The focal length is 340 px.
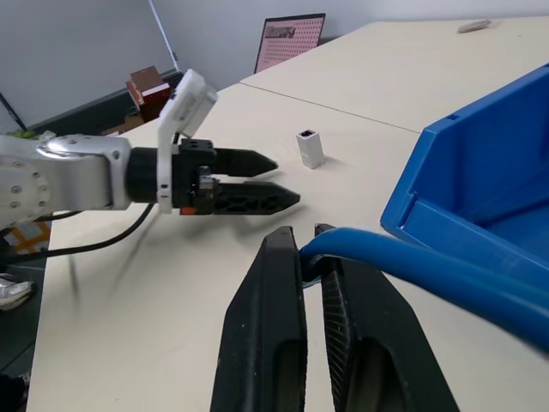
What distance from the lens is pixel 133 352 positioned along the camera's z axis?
9.02 inches

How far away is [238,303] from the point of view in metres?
0.068

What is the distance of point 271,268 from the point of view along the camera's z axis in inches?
2.86

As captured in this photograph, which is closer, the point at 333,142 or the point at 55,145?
the point at 55,145

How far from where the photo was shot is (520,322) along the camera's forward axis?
0.142ft

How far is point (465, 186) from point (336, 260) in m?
0.170

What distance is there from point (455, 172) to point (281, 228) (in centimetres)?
15.1

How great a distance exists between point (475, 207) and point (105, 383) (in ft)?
0.864

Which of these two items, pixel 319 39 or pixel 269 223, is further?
pixel 319 39

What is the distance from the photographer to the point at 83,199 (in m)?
0.273

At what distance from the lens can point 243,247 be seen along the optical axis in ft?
0.905

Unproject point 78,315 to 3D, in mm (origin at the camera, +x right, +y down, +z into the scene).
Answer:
(-156, 86, 271)

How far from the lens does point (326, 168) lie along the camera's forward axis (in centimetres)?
34.0

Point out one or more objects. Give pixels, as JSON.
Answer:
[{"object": "blue cable", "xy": [413, 263]}]

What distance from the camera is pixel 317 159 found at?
0.342 meters

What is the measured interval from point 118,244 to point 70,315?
0.080 meters

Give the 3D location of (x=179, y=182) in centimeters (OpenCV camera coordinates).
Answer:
(-7.4, -2.0, 27.2)

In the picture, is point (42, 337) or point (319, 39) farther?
point (319, 39)
